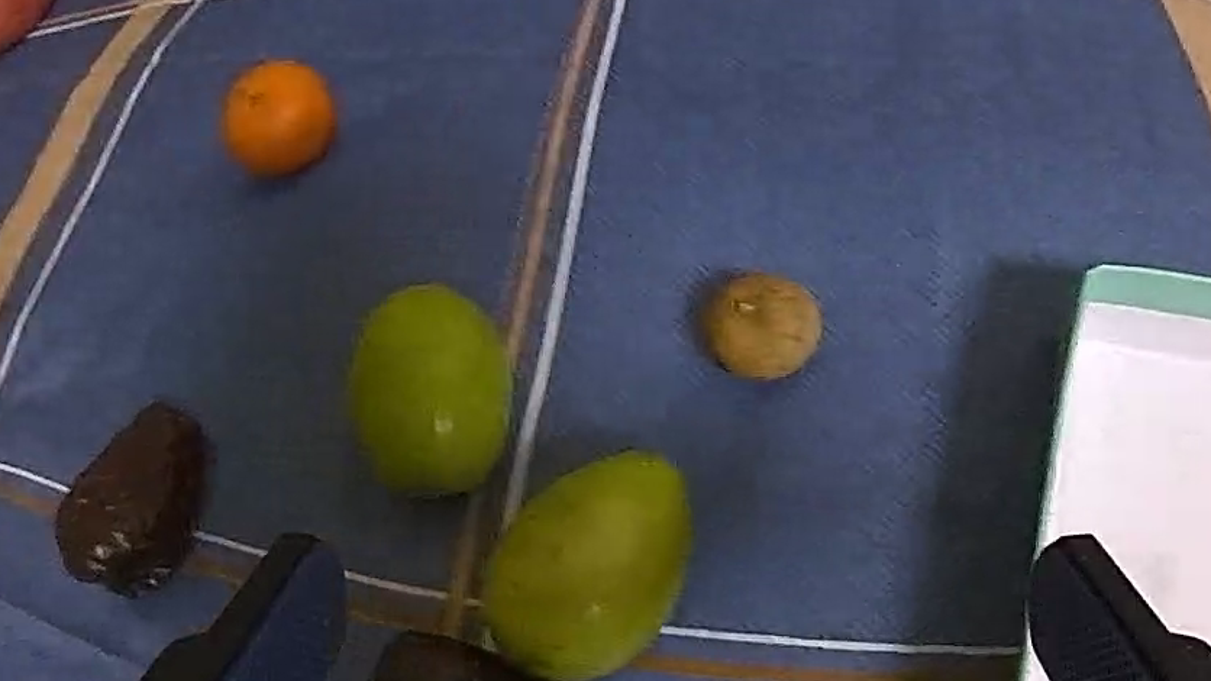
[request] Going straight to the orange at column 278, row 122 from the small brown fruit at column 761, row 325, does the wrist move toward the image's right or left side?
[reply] left
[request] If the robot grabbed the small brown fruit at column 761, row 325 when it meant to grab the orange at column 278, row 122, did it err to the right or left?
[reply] right
